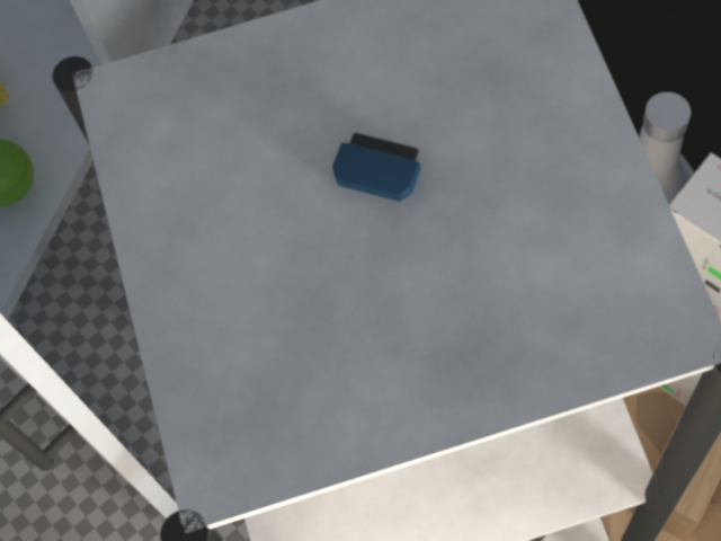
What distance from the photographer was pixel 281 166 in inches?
24.85

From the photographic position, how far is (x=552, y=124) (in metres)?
0.628

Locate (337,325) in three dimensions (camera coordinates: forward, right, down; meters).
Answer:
(0.596, -0.011, 0.025)

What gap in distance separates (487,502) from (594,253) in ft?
0.887

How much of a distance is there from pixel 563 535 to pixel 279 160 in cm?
55.1

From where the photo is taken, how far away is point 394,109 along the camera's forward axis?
638mm

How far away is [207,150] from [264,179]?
0.033 metres

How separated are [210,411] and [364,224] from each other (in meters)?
0.115

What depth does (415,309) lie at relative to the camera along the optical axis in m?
0.596

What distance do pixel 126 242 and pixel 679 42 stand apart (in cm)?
111.1

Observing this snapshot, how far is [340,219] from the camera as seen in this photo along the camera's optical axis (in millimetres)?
617

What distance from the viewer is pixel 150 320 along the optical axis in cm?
60.5

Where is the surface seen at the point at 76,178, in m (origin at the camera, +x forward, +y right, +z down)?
(1.228, -0.270, -0.087)

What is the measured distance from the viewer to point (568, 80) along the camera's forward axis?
25.07 inches

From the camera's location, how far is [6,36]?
4.248ft

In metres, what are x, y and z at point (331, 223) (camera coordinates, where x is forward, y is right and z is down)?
(0.617, -0.014, -0.022)

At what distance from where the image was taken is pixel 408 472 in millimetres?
831

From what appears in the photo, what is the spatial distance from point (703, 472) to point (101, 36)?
2.085 ft
